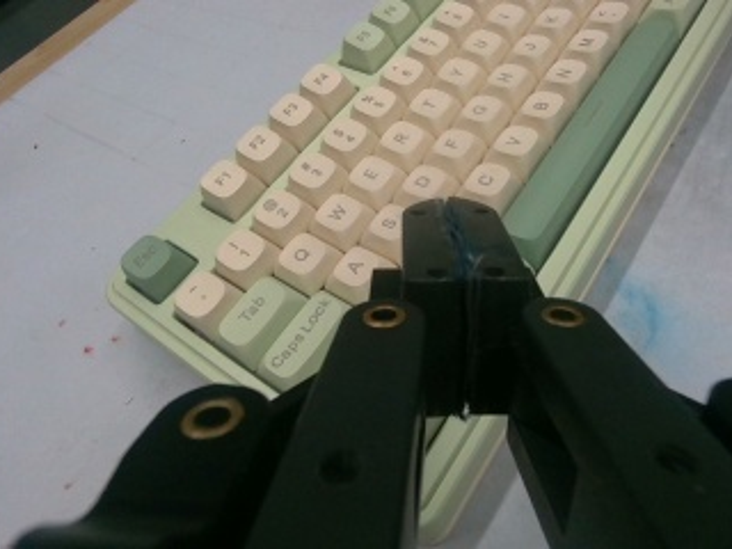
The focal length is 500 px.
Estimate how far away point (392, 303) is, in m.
0.083
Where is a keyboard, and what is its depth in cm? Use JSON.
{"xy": [502, 104], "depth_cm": 17.9}
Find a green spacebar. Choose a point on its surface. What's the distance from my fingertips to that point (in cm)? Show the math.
Where the fingertips would meet: pixel (441, 253), depth ≈ 10.8 cm
Green spacebar: pixel (538, 216), depth ≈ 15.2 cm
Ahead = object depth - fingertip depth = 15.2 - 10.8 = 4.4 cm
Right of the fingertips ≈ 3.2 cm
Down from the fingertips ≈ -1.3 cm
Straight-line distance = sqrt(ahead^2 + right^2 + down^2) = sqrt(4.4^2 + 3.2^2 + (-1.3)^2) = 5.6 cm
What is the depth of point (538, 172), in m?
0.162
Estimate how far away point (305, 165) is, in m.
0.176
